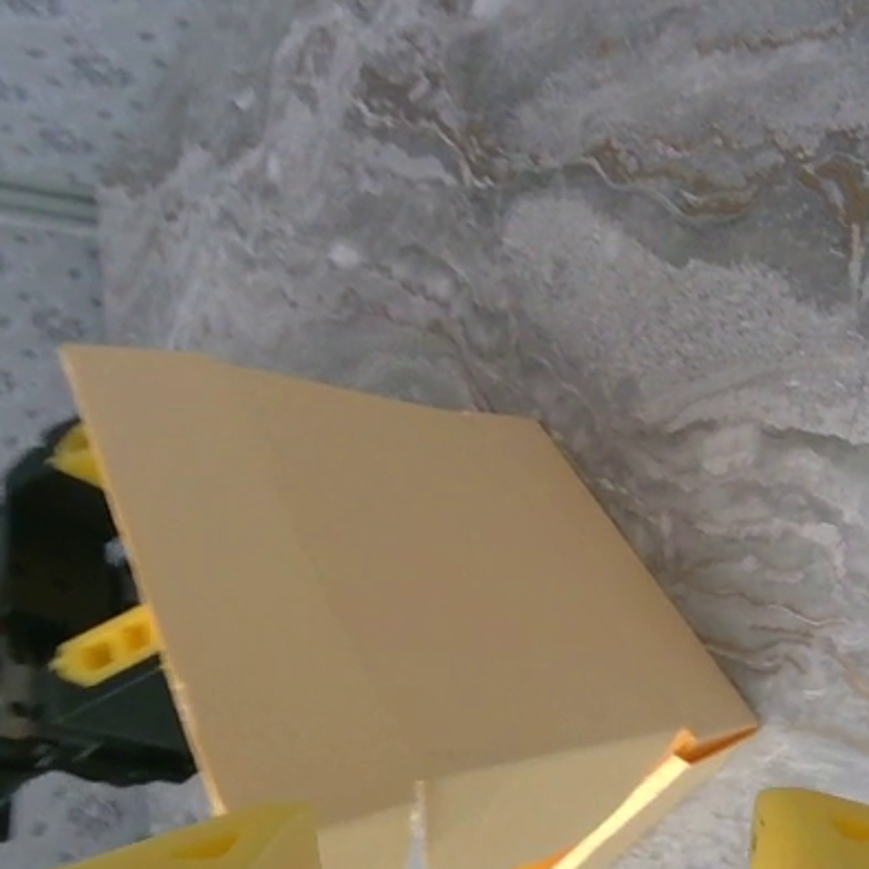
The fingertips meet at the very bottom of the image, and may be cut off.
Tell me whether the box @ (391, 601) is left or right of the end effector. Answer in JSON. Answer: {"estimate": "left"}
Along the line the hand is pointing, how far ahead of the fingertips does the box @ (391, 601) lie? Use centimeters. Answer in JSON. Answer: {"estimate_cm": 11.7}
